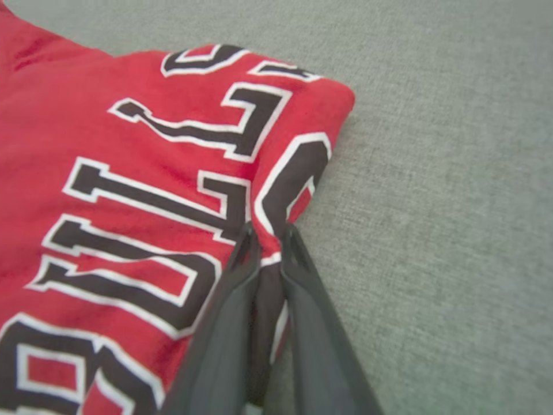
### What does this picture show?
A close-up of a red piece of fabric with bold white-outlined black lettering on a grey-green surface, with dark gripper fingers reaching in from the bottom.

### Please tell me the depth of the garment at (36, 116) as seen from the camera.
10.3 cm

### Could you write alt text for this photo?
Gripper fingers at the edge of a red cloth with black and white block lettering, lying on a plain grey-green surface.

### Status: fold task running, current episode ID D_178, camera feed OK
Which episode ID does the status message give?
The status message gives the episode ID D_178.

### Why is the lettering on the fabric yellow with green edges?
The lettering is actually black with white edges.

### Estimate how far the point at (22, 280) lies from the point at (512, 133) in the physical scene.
18.2 cm

